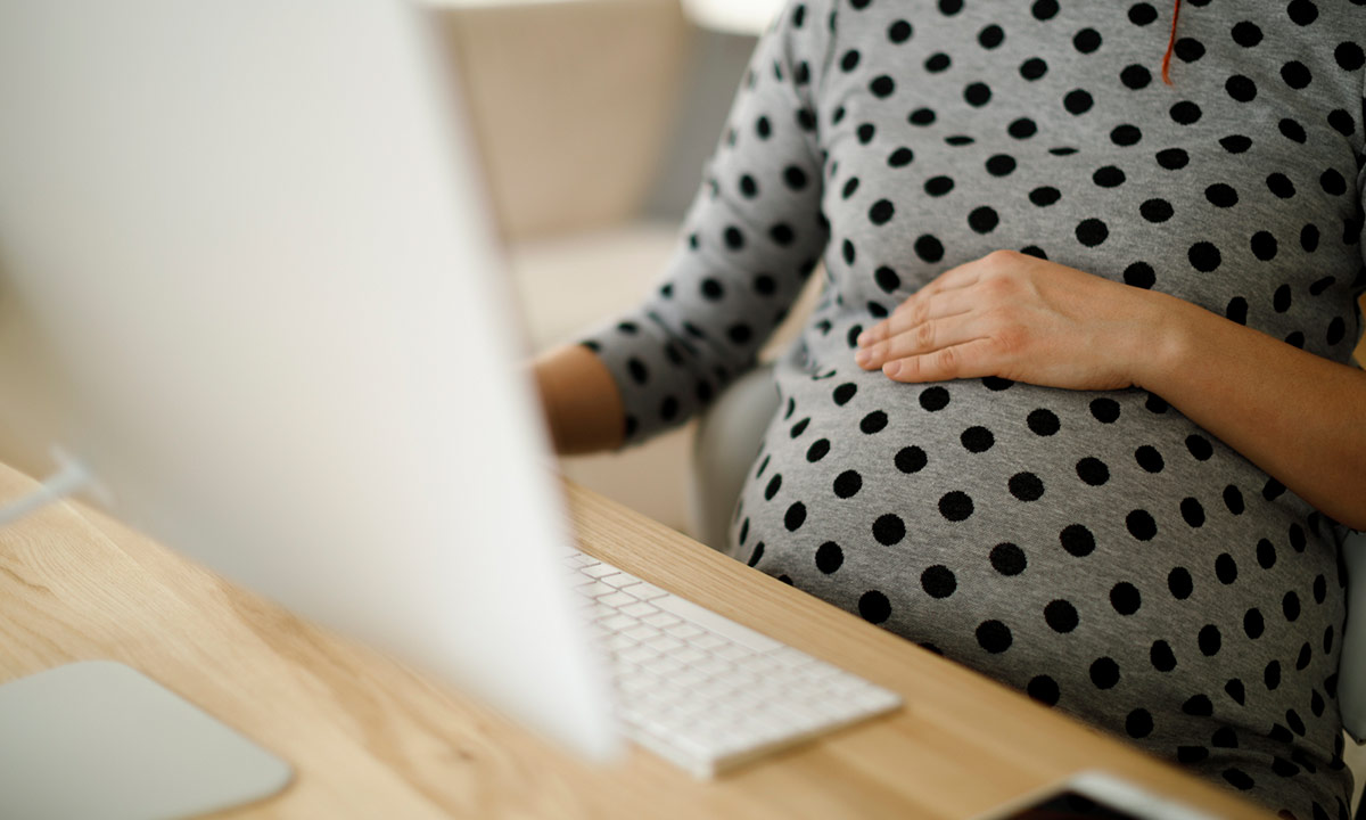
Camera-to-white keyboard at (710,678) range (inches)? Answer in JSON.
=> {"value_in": 25.9}
